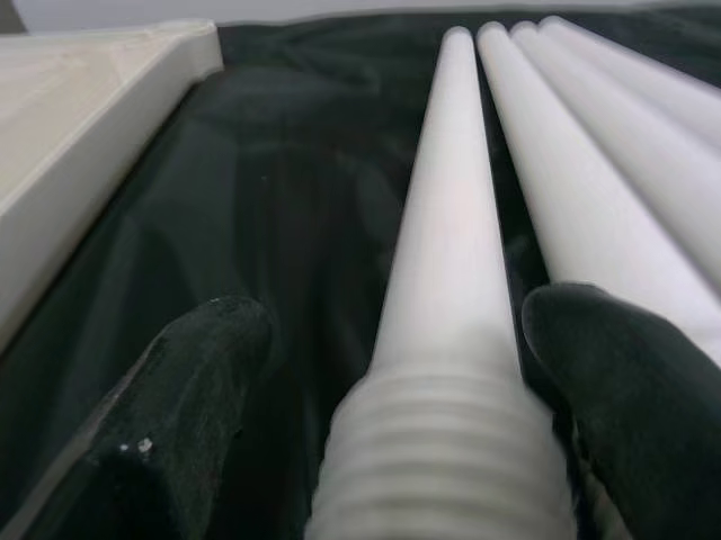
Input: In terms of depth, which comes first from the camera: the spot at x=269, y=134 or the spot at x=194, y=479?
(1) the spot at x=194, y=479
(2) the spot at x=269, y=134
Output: 1
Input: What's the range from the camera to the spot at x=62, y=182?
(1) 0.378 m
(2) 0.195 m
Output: 2
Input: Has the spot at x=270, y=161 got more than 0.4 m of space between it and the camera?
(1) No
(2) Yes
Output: 1
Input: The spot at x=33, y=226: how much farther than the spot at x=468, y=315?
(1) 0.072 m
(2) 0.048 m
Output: 1
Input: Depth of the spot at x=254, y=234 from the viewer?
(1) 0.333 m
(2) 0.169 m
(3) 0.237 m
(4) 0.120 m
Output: 2
